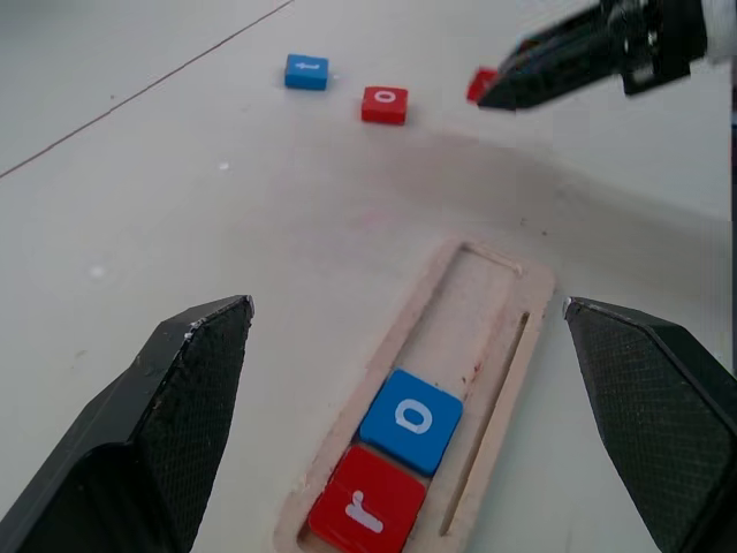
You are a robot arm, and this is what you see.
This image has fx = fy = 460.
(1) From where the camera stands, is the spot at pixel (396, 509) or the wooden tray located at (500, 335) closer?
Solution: the spot at pixel (396, 509)
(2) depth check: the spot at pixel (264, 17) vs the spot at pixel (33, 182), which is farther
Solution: the spot at pixel (264, 17)
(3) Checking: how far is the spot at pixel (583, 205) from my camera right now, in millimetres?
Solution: 268 mm
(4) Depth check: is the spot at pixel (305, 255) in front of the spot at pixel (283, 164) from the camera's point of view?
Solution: yep
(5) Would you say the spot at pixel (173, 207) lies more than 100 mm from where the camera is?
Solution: yep
